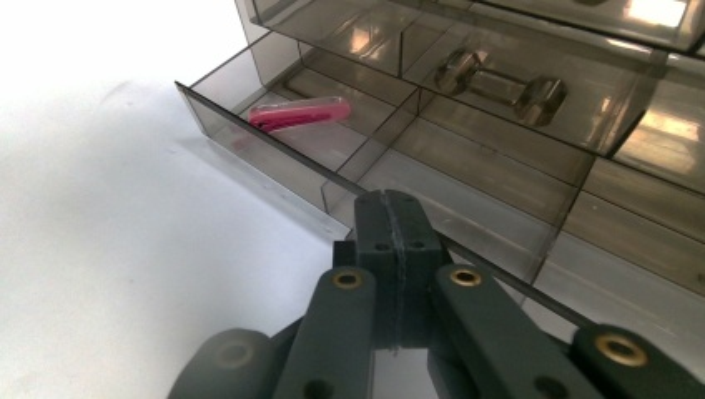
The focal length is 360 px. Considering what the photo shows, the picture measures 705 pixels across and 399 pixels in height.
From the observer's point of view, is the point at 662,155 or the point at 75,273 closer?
the point at 662,155

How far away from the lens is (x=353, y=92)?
181 mm

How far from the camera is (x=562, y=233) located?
0.428ft

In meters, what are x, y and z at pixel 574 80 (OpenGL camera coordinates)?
(0.059, 0.032, -0.095)

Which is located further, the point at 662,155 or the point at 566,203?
the point at 566,203

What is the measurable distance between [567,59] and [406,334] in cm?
8.0

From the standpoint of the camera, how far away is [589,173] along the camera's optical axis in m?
0.143

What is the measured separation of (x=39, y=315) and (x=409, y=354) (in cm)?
13.1

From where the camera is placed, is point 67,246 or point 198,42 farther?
point 198,42

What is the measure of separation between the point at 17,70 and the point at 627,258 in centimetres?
32.6

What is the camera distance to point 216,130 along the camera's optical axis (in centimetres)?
17.3

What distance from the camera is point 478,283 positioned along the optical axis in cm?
6.5

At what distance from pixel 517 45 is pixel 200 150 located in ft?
0.450

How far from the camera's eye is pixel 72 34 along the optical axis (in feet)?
0.777

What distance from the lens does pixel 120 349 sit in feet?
0.390

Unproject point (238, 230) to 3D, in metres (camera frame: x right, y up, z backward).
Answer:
(-0.044, -0.012, -0.142)

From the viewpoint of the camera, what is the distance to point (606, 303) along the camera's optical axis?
0.116m
